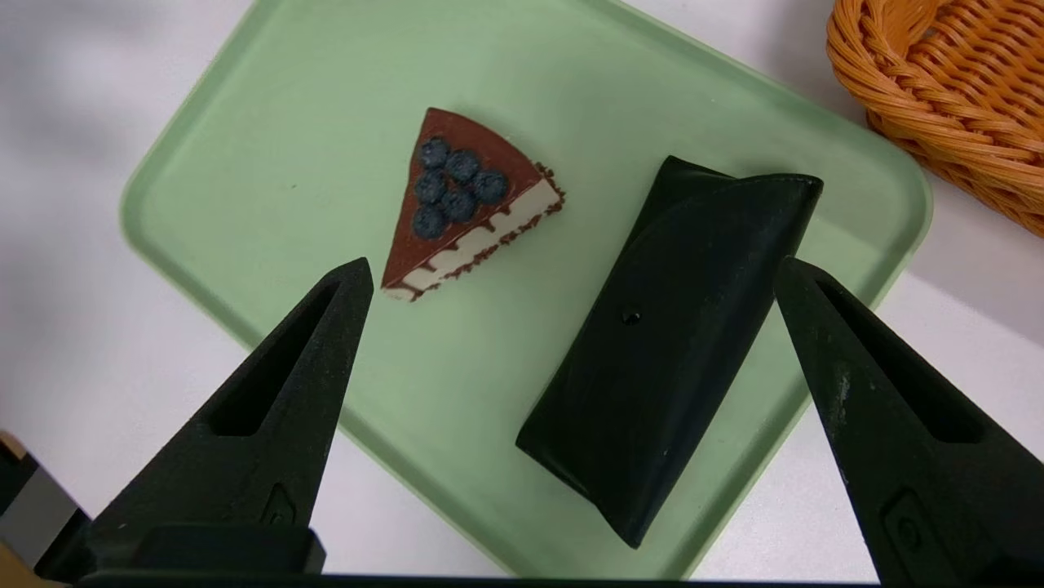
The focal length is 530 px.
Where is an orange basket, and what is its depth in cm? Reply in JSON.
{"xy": [966, 129], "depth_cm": 17.4}
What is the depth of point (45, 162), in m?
0.348
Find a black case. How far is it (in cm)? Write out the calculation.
Position in the image: (617, 421)
Opposite edges: (580, 492), (748, 178)
Size in the image = sqrt((748 - 580)^2 + (492 - 178)^2) = 356 px
Physical size: about 15.4 cm
Distance = focal length * physical size / size in the image = 530 * 15.4 / 356 = 22.9 cm
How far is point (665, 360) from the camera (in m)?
0.222
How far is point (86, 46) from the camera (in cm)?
35.6
